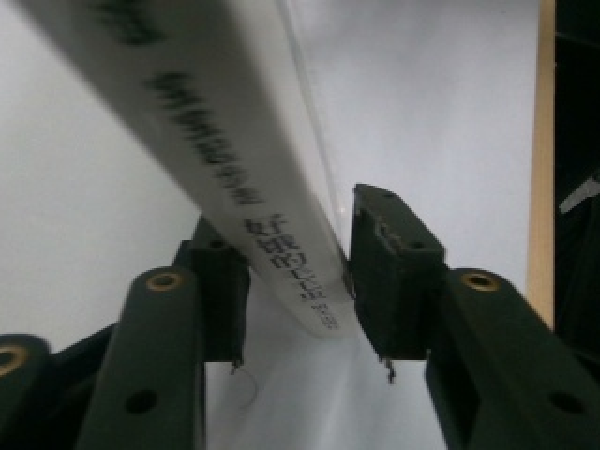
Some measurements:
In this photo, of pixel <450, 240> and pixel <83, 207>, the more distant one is pixel <450, 240>.
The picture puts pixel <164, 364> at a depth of 5.6 centimetres.
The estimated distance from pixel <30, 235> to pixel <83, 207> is 1.7 centimetres.
